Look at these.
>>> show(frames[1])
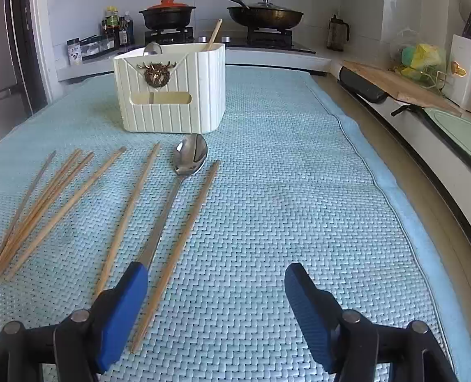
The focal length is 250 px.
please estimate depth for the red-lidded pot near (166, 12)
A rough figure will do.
32in
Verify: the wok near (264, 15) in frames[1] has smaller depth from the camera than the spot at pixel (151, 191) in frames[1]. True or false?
false
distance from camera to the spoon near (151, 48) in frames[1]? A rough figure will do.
15in
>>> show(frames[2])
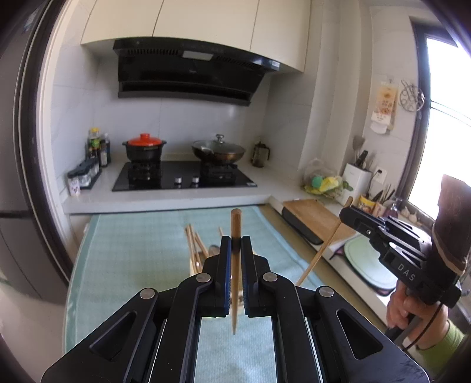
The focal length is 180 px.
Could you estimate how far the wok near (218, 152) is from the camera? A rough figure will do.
36in
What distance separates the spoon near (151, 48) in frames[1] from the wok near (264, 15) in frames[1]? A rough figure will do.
25in
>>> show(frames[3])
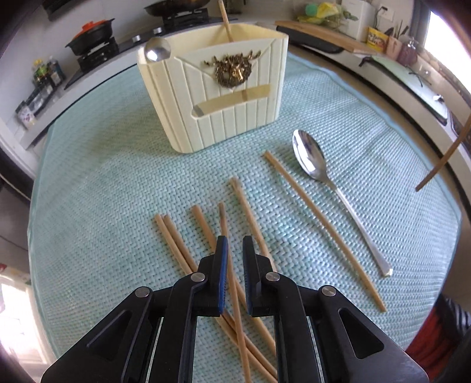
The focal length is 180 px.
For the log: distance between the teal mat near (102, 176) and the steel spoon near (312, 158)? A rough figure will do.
11in
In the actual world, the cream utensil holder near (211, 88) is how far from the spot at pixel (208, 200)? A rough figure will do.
5in
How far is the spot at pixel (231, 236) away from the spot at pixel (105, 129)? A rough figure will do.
12in
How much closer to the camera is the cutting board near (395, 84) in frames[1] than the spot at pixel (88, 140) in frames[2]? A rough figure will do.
14in
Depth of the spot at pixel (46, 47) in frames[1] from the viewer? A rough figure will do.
25in
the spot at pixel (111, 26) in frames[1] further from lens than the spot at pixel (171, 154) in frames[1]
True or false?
true
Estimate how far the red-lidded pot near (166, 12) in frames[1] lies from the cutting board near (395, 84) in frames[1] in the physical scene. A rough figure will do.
35in
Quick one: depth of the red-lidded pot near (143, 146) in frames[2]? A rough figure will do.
31in
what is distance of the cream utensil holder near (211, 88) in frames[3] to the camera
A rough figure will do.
6in
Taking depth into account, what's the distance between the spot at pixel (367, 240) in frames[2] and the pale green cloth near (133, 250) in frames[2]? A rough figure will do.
36in
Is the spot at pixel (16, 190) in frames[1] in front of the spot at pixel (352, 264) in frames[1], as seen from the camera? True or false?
false
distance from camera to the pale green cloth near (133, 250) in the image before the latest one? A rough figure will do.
20in
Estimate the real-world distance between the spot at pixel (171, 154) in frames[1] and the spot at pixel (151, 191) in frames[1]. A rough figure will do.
3in
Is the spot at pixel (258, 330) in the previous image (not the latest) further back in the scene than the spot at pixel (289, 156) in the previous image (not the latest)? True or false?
false
